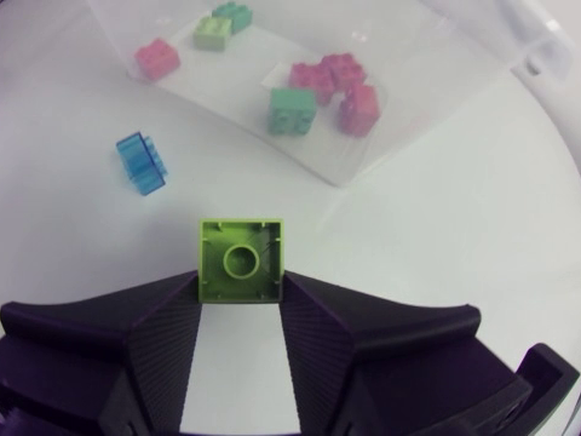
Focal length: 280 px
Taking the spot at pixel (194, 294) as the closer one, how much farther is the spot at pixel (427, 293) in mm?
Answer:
about 103 millimeters
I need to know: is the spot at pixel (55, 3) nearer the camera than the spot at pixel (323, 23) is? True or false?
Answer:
false
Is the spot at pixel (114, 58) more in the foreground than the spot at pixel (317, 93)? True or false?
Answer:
false
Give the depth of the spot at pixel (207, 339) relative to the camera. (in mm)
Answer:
about 157 millimeters
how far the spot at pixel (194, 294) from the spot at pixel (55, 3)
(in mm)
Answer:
about 559 millimeters
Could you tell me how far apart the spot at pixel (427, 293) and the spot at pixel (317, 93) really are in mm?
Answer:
about 168 millimeters
